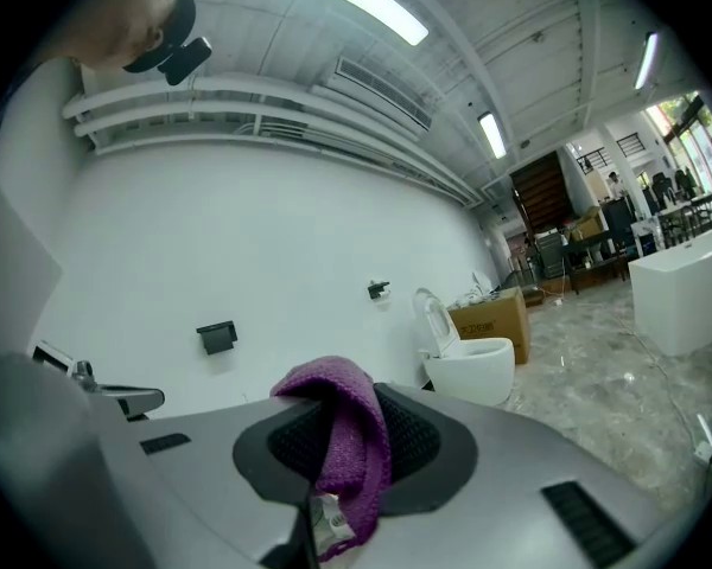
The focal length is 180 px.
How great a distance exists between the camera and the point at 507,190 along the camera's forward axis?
3.662 meters

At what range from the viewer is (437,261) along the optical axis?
7.378 ft

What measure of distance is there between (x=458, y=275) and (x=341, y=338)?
223.2 centimetres

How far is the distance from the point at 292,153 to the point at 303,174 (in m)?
0.277

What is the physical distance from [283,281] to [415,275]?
1.358m

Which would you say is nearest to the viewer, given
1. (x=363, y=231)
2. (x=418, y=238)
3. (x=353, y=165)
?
(x=363, y=231)

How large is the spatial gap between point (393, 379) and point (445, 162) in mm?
3514

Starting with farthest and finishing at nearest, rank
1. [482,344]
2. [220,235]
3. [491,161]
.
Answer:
[491,161]
[482,344]
[220,235]

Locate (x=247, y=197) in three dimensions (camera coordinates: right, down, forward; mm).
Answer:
(-746, -608, 1067)

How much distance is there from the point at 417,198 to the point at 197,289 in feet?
9.075

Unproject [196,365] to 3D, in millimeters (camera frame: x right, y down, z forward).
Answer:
(-804, 399, 672)

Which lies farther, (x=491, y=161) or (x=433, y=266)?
(x=491, y=161)

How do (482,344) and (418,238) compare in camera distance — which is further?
(418,238)

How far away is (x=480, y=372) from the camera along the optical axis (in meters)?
0.996

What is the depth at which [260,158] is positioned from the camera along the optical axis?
1200 mm

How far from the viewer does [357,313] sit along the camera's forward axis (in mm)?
1311

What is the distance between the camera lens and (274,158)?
1.278 metres

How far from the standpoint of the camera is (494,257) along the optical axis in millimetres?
4627

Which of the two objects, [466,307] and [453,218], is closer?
[466,307]

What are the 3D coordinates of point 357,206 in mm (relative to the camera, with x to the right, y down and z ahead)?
(17, -747, 1652)

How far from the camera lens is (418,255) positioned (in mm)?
2010

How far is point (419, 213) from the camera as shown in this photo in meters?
2.357

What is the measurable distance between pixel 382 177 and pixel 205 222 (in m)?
2.008
